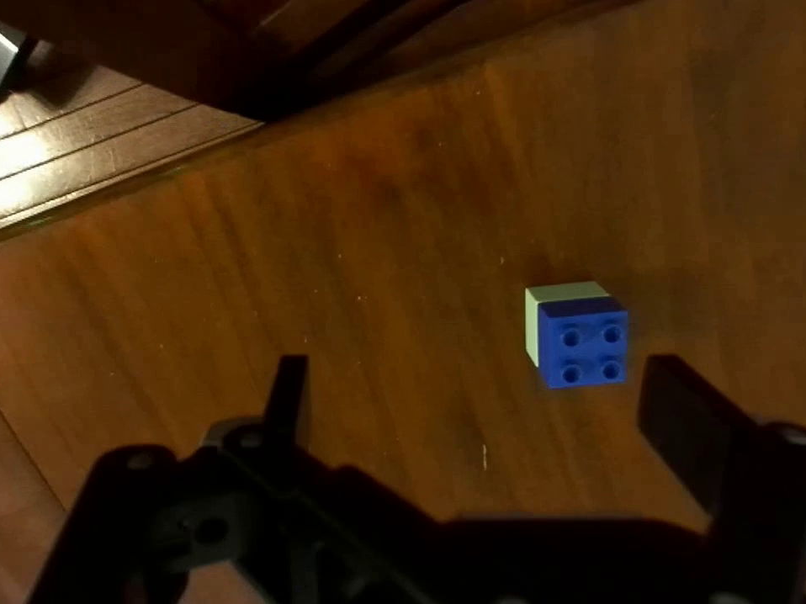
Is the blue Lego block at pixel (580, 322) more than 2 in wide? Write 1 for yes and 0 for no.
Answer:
0
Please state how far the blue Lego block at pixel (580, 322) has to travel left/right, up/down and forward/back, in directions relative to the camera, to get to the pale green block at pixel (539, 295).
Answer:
0.4 in to the left; 0.5 in up; 1.0 in forward
